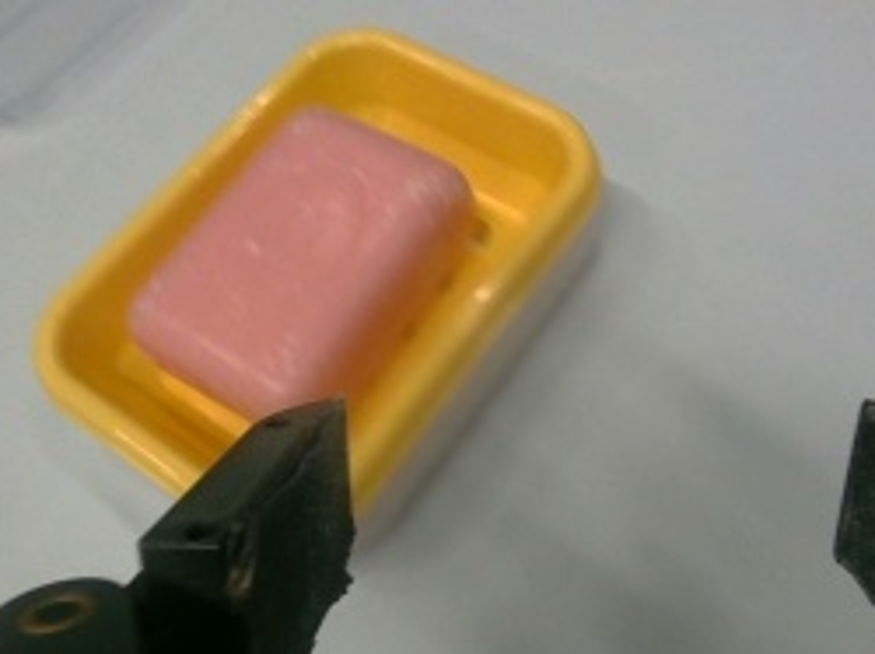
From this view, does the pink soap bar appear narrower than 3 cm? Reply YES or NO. NO.
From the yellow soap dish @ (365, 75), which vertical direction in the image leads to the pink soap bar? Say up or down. Down.
